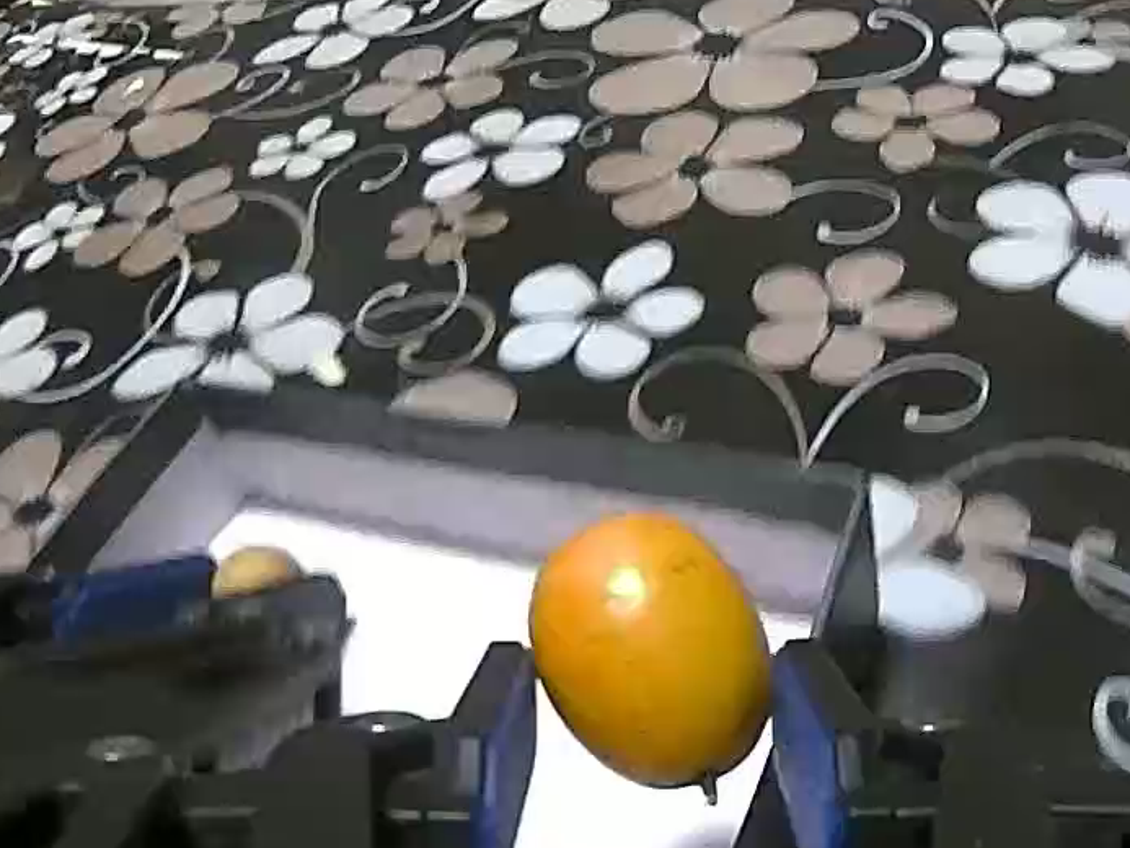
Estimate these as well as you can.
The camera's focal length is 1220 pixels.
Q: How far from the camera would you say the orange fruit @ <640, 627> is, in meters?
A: 0.136 meters.
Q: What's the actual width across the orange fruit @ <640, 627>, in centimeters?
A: 2.6 centimeters.
